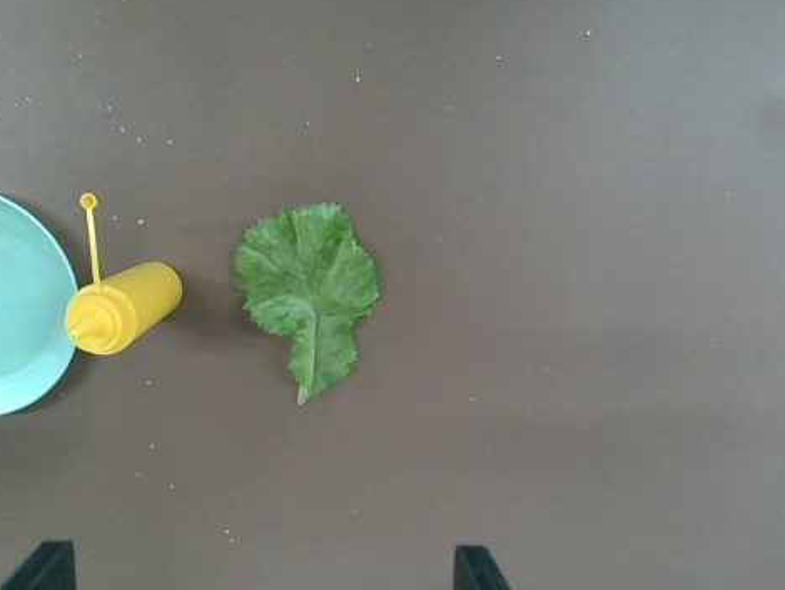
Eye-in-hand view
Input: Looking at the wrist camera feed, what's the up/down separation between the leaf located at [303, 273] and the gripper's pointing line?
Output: 59 mm up
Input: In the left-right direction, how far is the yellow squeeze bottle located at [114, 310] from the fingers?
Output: 114 mm left
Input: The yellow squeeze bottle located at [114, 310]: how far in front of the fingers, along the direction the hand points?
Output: 257 mm
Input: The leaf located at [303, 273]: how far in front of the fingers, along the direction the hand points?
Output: 389 mm
